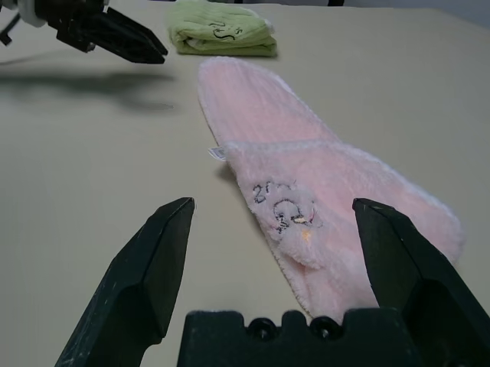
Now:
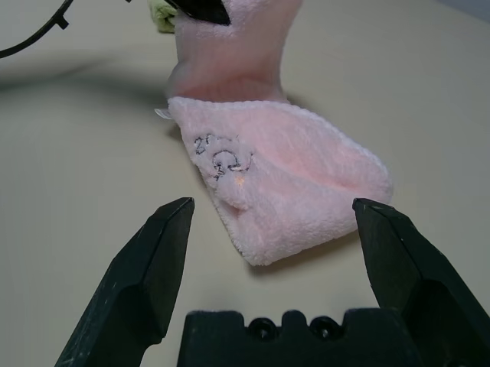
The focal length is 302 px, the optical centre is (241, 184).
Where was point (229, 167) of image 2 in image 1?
[292, 218]
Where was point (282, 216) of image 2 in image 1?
[356, 277]
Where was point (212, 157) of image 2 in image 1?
[273, 207]
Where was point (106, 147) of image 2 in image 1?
[160, 190]
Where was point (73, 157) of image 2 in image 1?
[129, 203]
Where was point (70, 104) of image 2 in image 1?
[119, 143]
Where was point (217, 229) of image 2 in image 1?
[282, 286]
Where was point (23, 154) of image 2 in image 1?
[80, 200]
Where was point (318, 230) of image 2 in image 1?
hidden
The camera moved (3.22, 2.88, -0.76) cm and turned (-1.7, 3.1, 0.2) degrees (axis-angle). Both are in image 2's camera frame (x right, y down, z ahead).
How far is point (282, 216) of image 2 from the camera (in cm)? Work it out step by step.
Match in image 1: (356, 277)
Lens distortion: small
Corrected for the turn = (356, 277) rotated by (1.7, -3.1, -0.2) degrees = (337, 265)
Shift in x = 337 - 282 = 55 px
Pixels from centre = 337 - 241 = 96 px
Depth = (focal length * move right - pixels from centre * move ahead) / shift = (302 * 3.22 - 96 * (-0.76)) / 55 = (972.44 - (-72.96)) / 55 = 1045.4 / 55 = 19.0 cm
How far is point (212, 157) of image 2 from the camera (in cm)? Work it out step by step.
Match in image 1: (273, 207)
Lens distortion: small
Corrected for the turn = (273, 207) rotated by (1.7, -3.1, -0.2) degrees = (257, 198)
Shift in x = 257 - 212 = 45 px
Pixels from centre = 257 - 241 = 16 px
Depth = (focal length * move right - pixels from centre * move ahead) / shift = (302 * 3.22 - 16 * (-0.76)) / 45 = (972.44 - (-12.16)) / 45 = 984.6 / 45 = 21.9 cm
